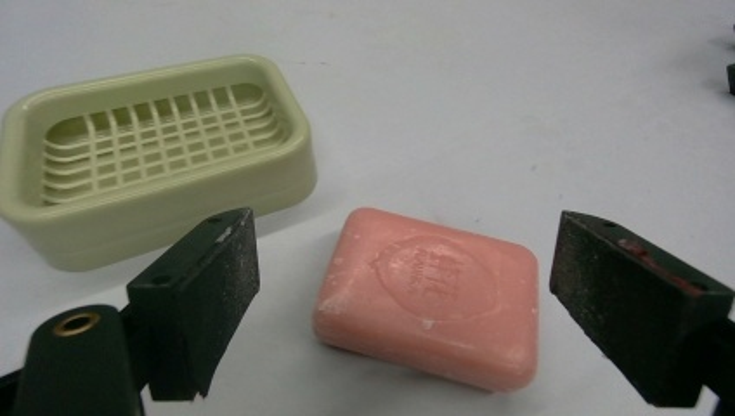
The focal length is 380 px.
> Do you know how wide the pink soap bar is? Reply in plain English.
Around 5.1 cm across.
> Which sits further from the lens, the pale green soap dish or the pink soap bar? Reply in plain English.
The pale green soap dish is farther.
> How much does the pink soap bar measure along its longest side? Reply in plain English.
Probably 7.3 cm.
